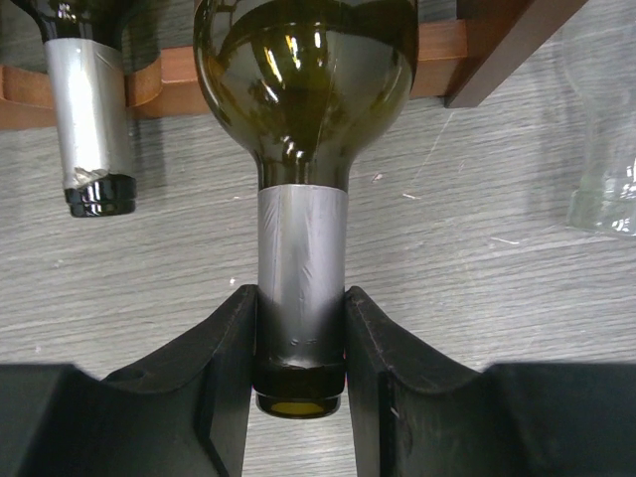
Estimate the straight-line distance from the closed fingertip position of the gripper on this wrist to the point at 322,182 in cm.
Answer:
4.2

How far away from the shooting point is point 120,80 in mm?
179

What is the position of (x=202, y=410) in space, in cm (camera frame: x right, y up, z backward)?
(-2.0, -3.0, -7.3)

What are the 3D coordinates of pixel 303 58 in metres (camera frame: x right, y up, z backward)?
(-0.004, 0.050, -0.119)

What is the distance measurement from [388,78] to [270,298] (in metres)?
0.075

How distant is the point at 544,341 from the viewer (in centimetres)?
20.0

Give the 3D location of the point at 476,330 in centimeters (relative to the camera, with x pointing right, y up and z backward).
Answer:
(7.4, -4.3, -20.3)

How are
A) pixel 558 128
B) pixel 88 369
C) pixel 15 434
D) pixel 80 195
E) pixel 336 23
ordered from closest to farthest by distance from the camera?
pixel 15 434
pixel 336 23
pixel 80 195
pixel 558 128
pixel 88 369

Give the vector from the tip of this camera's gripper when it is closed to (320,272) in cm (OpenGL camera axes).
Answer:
(0.8, 1.0, 2.0)

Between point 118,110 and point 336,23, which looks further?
point 118,110

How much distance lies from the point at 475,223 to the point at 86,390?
0.618 ft

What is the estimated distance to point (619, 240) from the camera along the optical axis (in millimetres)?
196

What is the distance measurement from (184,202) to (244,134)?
0.092 meters

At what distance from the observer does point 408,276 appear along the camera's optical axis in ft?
0.671

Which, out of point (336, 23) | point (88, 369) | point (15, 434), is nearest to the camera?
point (15, 434)

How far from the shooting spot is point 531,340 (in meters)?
0.201

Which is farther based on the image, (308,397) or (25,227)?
(25,227)

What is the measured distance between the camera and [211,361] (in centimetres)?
8.2

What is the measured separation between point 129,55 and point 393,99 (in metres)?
0.150

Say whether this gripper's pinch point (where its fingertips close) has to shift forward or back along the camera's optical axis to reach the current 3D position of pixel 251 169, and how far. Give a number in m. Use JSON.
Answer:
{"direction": "forward", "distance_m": 0.060}

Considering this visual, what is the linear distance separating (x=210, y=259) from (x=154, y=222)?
0.034 metres

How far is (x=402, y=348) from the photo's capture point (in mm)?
90

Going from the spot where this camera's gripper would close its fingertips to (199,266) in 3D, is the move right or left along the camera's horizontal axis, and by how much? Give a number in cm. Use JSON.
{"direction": "left", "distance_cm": 5.2}

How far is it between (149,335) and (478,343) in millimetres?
162

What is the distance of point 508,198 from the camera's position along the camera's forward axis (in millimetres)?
200

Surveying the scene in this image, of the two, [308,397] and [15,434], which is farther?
[308,397]

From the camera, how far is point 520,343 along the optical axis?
0.660 feet
